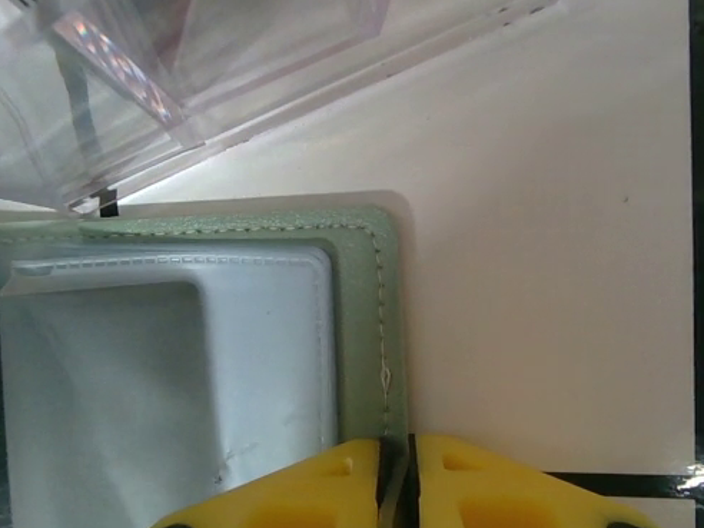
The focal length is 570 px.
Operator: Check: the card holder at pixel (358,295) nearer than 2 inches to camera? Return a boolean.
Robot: False
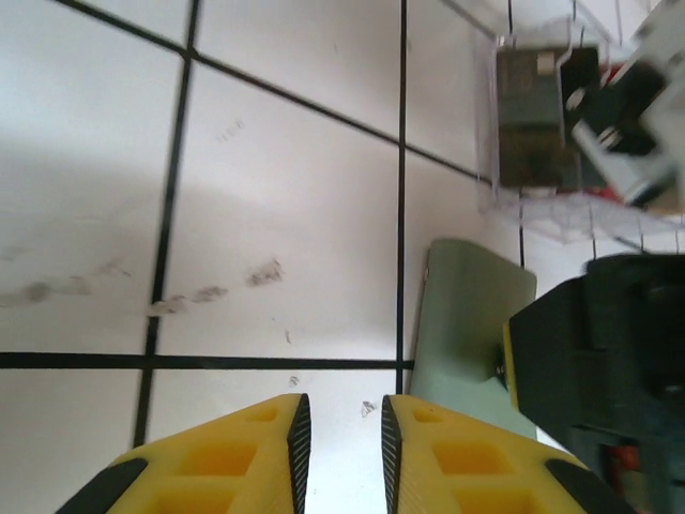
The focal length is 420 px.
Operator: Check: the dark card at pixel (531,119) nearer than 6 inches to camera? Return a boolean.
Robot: False
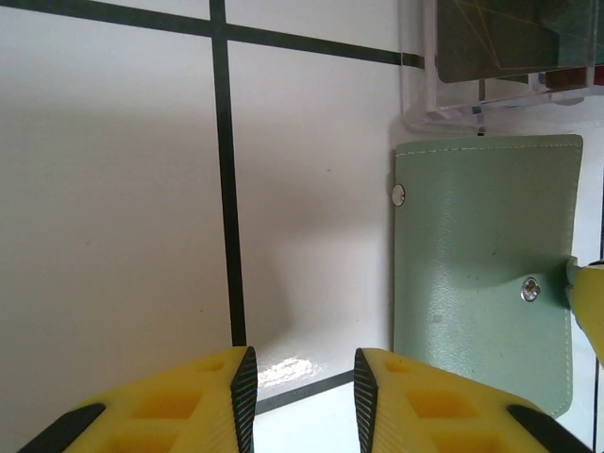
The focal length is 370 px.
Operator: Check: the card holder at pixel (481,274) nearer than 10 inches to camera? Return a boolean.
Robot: True
